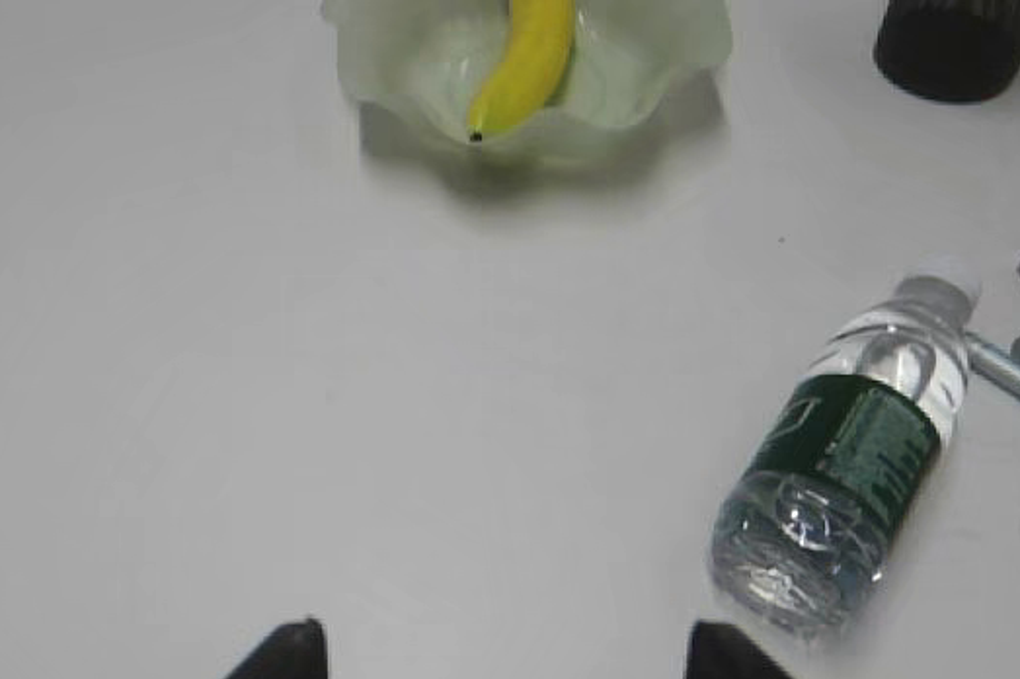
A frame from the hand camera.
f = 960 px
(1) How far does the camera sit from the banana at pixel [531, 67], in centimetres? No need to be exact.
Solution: The camera is 52 centimetres from the banana at pixel [531, 67].
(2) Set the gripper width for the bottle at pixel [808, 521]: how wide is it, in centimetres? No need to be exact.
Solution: Something like 5 centimetres.
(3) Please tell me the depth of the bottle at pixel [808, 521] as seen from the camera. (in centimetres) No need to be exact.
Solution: Roughly 33 centimetres from the viewpoint.
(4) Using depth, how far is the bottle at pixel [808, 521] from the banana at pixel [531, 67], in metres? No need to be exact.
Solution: Just about 0.30 metres.
